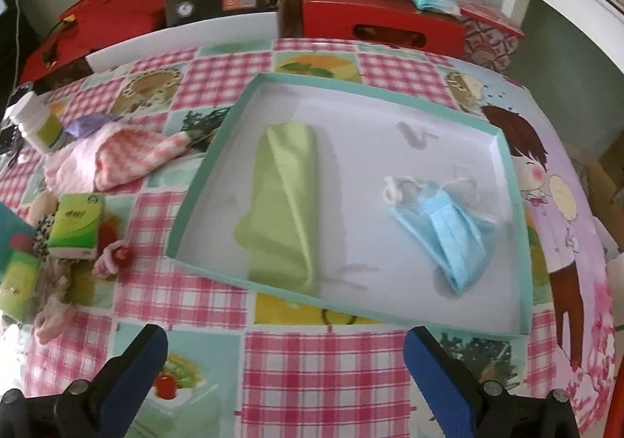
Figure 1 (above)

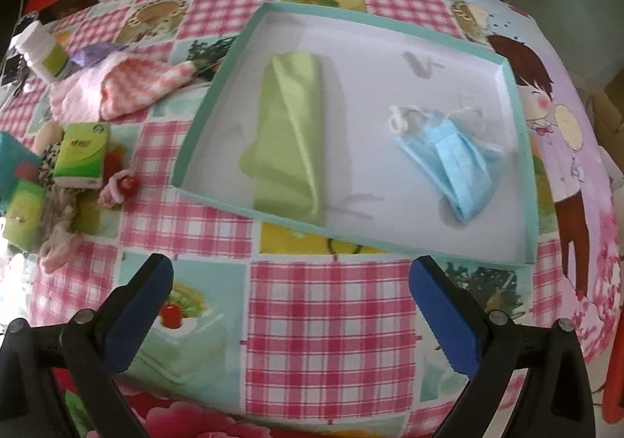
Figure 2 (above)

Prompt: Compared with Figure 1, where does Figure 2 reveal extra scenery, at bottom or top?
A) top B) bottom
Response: B

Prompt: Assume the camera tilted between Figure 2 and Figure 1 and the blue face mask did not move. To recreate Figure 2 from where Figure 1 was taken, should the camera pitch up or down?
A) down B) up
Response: A

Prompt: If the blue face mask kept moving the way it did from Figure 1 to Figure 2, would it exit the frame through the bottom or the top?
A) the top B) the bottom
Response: A

